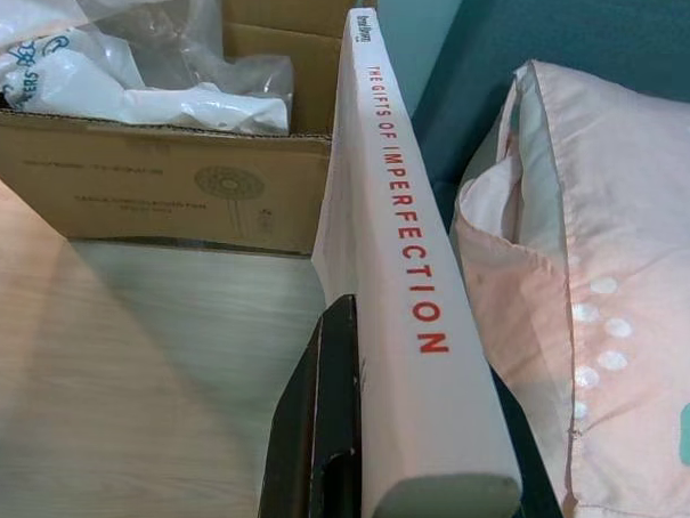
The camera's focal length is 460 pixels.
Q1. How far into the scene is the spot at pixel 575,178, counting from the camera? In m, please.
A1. 0.348 metres

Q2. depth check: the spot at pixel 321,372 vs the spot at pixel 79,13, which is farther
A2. The spot at pixel 79,13

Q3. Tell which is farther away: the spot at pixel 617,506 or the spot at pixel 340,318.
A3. The spot at pixel 617,506

